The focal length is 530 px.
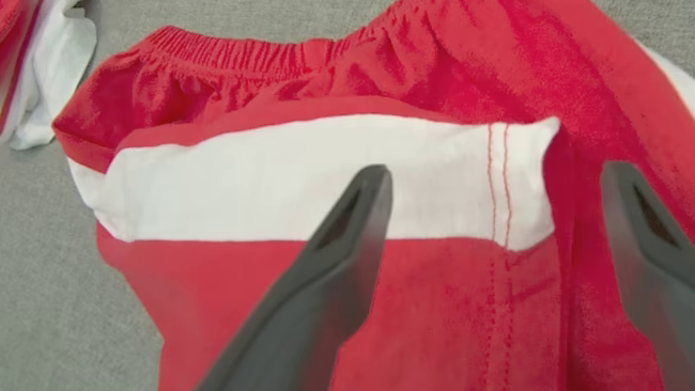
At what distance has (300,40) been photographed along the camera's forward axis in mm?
242

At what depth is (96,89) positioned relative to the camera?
10.04 inches

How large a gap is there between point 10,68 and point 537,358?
33.5cm

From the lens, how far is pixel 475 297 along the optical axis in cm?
12.6

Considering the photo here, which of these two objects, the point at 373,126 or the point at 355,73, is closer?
the point at 373,126

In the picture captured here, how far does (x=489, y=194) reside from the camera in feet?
0.409

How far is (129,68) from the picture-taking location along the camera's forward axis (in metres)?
0.252

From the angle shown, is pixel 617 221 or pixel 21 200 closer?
pixel 617 221

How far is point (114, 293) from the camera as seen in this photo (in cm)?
27.7

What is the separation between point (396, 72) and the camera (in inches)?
6.55

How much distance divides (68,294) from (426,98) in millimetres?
224

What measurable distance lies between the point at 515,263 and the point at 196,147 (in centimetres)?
12.5

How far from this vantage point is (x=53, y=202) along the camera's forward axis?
0.328m

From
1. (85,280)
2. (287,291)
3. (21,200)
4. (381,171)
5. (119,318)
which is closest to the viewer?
(287,291)

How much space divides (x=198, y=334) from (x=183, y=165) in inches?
2.31

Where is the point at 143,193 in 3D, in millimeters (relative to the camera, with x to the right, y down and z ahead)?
(-73, -1, 218)

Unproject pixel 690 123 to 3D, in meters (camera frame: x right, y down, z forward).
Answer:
(0.079, -0.016, 0.108)

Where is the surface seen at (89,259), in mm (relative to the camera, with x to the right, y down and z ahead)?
(-122, 30, 296)

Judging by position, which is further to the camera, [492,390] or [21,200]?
[21,200]

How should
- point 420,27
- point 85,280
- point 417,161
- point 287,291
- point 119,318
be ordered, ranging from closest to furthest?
point 287,291, point 417,161, point 420,27, point 119,318, point 85,280

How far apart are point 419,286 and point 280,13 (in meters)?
0.171

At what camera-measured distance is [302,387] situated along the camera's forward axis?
0.074 meters

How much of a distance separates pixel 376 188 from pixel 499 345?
0.166 feet
